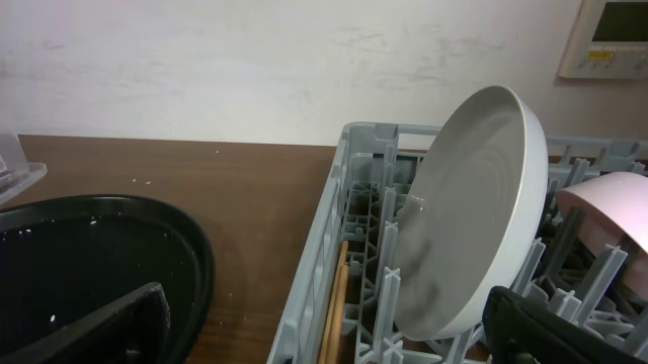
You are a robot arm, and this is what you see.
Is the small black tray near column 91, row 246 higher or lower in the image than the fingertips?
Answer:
In the image, the small black tray near column 91, row 246 appears higher than the fingertips.
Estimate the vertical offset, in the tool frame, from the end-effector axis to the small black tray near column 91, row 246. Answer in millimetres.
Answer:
It's 150 millimetres down.
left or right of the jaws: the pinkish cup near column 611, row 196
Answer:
The pinkish cup near column 611, row 196? right.
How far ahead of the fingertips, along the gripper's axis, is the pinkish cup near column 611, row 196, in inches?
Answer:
Something like 6.0 inches.
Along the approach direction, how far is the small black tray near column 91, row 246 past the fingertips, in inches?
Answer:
The small black tray near column 91, row 246: 9.2 inches.
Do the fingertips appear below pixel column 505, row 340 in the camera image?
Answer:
No.
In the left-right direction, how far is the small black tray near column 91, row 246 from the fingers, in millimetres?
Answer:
Roughly 263 millimetres to the left.
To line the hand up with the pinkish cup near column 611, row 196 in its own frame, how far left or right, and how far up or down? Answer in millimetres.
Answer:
Go 221 millimetres to the right and 43 millimetres down.
